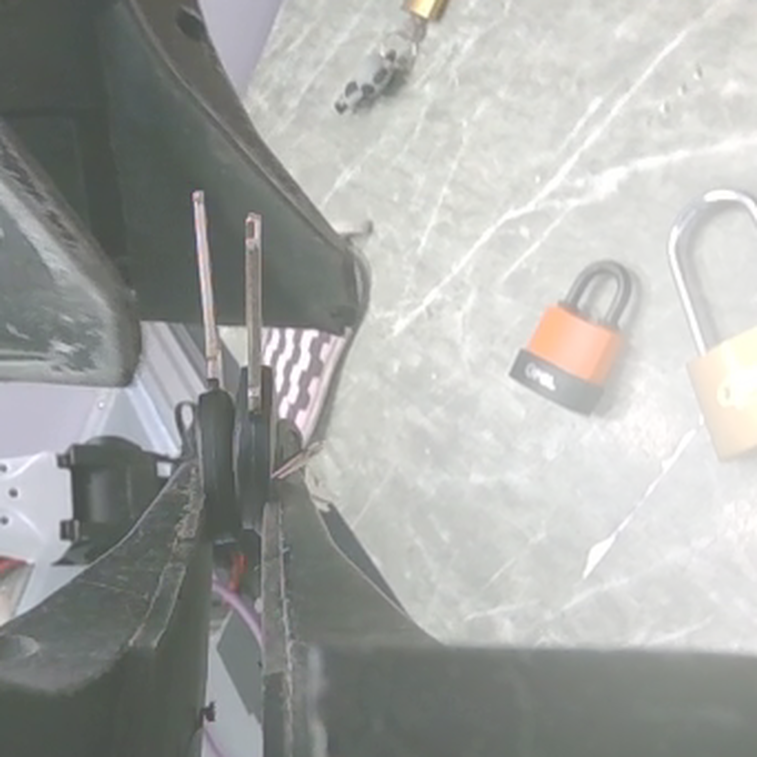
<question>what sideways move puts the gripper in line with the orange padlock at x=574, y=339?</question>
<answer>Approximately 14.7 cm right.</answer>
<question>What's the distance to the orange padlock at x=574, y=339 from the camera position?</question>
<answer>It's roughly 41.3 cm from the lens.</answer>
